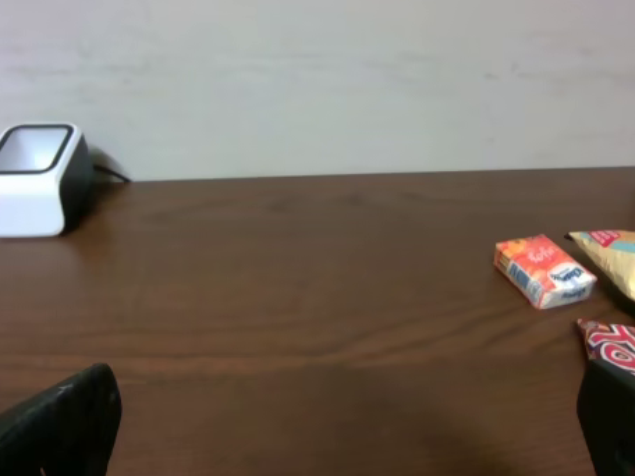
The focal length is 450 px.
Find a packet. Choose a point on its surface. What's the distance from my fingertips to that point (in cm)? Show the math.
Where the fingertips would meet: pixel (341, 407), depth ~ 9.5 cm
Packet: pixel (539, 269), depth ~ 39.8 cm
Forward = object depth - fingertip depth = 39.8 - 9.5 = 30.3 cm
Right of the fingertips ~ 17.4 cm
Down from the fingertips ~ -1.0 cm
Straight-line distance = sqrt(forward**2 + right**2 + down**2) = sqrt(30.3**2 + 17.4**2 + (-1.0)**2) = 35.0 cm
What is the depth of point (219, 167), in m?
0.602
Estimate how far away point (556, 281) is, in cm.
38.7
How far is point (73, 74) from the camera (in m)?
0.507
